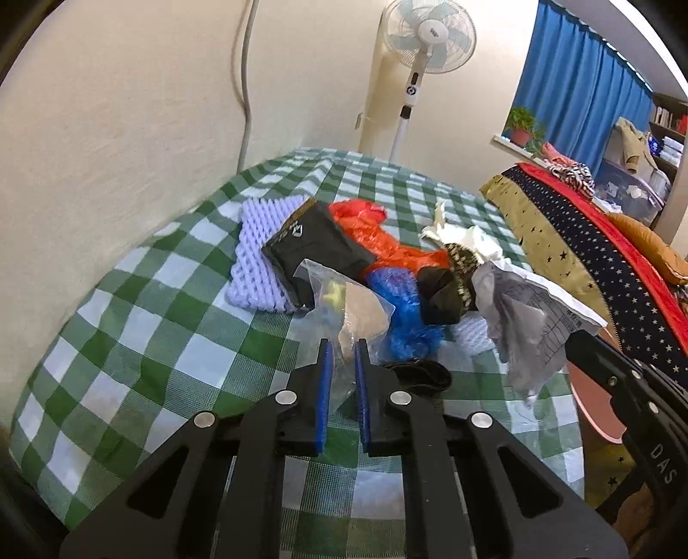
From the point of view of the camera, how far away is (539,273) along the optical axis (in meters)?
0.593

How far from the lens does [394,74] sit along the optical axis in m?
1.132

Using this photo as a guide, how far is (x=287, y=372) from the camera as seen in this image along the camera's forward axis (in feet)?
0.546

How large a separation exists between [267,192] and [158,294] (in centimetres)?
20.4

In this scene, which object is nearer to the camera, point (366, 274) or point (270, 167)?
point (366, 274)

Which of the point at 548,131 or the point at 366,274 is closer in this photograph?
the point at 366,274

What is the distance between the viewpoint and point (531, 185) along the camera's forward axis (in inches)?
28.94

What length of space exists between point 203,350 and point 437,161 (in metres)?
1.607

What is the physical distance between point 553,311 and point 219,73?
1.230ft

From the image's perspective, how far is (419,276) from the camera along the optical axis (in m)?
0.208

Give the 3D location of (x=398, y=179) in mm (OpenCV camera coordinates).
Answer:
(108, -201, 493)

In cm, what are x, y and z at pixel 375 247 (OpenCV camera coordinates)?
(2.6, -2.8, 21.5)

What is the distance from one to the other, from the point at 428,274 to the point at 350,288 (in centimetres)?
8.5

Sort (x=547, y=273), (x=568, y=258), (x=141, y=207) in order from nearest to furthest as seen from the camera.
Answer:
(x=141, y=207) < (x=568, y=258) < (x=547, y=273)

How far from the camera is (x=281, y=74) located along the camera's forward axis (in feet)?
1.097

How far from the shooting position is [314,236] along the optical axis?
21.2 cm

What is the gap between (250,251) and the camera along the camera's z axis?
0.224 metres

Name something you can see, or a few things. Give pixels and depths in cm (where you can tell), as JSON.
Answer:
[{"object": "black band", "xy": [419, 372]}, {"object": "green-and-white checked cloth", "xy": [128, 310], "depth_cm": 14.8}, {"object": "blue wrapper", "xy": [399, 310]}, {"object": "clear plastic bag", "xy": [344, 310]}, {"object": "black pouch", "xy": [313, 240], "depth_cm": 21.1}, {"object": "pedestal fan", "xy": [424, 38]}]
